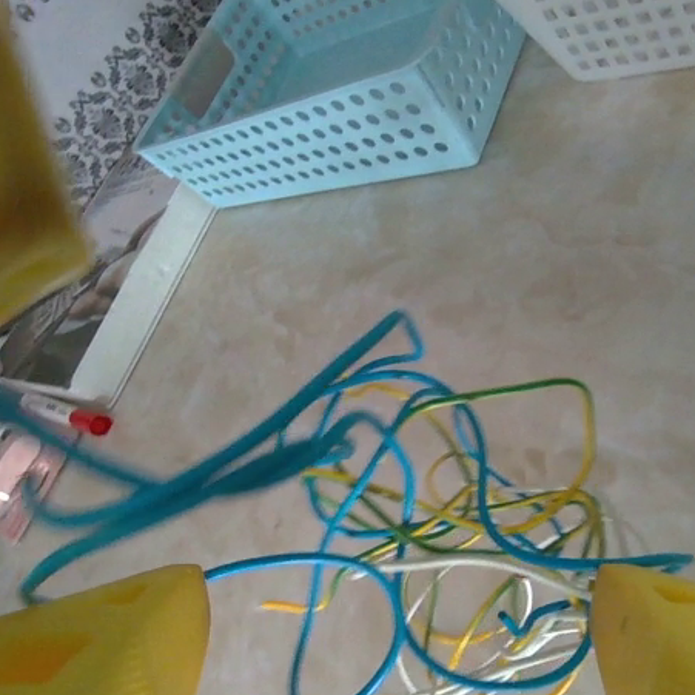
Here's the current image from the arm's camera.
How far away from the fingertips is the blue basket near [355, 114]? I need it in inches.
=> 12.5
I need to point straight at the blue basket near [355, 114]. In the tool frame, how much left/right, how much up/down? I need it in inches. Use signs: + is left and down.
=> (1.0, -2.0)
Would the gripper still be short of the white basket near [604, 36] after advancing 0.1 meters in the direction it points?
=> Yep
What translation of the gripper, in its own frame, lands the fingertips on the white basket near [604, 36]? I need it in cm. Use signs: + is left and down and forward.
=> (-10.4, -9.1, 27.2)
